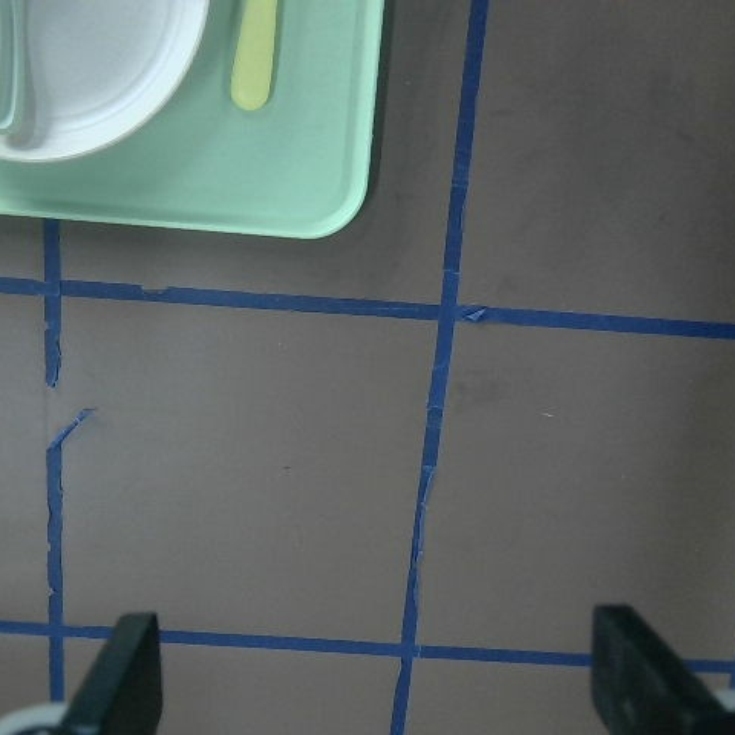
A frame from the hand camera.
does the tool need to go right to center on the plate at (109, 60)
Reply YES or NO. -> NO
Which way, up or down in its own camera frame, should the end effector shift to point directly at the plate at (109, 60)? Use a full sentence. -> To line up on the plate at (109, 60), the camera view shows the gripper should go up.
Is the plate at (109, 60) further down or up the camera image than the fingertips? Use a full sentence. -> The plate at (109, 60) is further up in the camera image.
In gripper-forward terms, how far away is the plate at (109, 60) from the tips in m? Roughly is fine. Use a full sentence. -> The remaining forward travel before the fingers are even with the plate at (109, 60) is 0.26 m.
